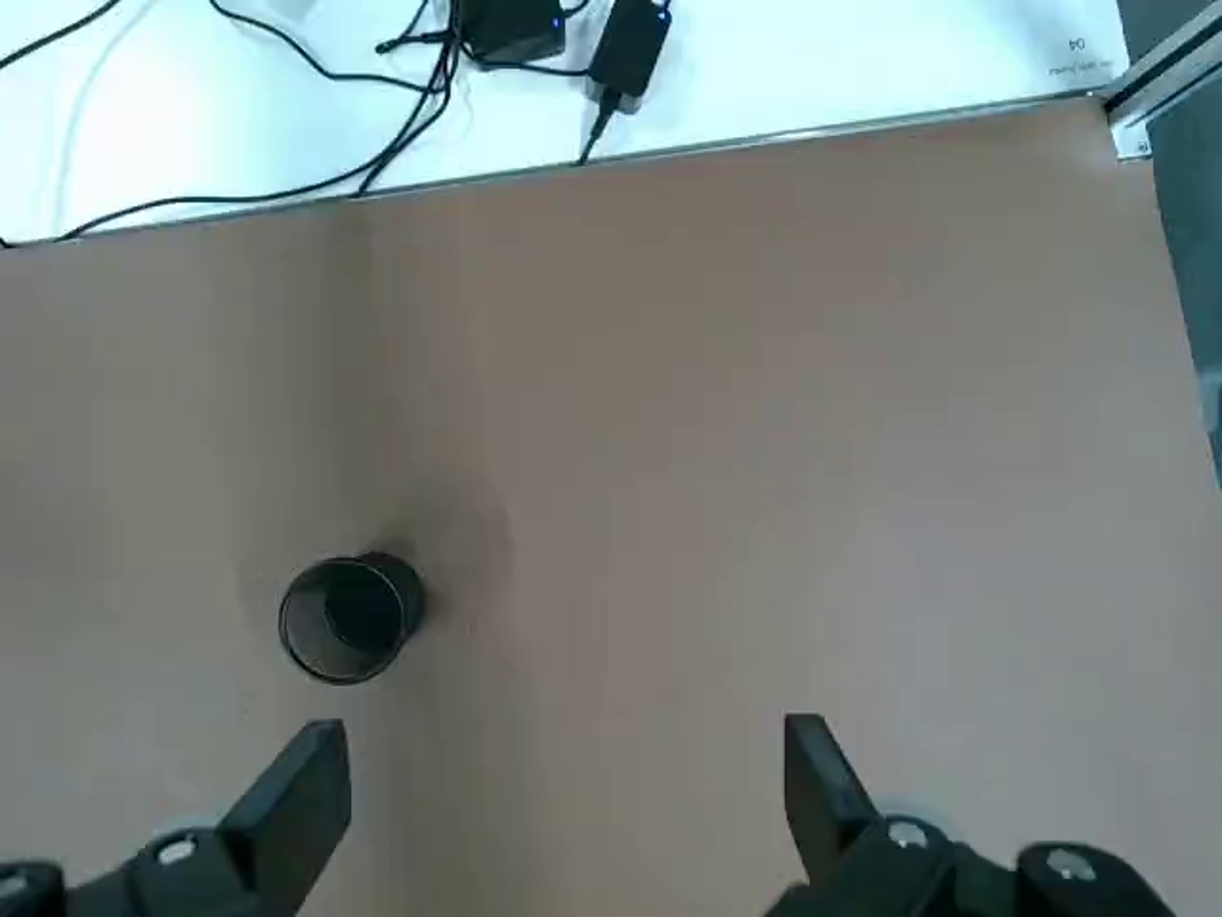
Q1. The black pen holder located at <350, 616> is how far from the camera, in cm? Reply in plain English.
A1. Seen from the camera, the black pen holder located at <350, 616> lies at a depth of 61.1 centimeters.

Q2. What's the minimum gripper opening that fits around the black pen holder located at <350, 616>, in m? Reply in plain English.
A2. Side to side, the width of the black pen holder located at <350, 616> is about 0.108 meters.

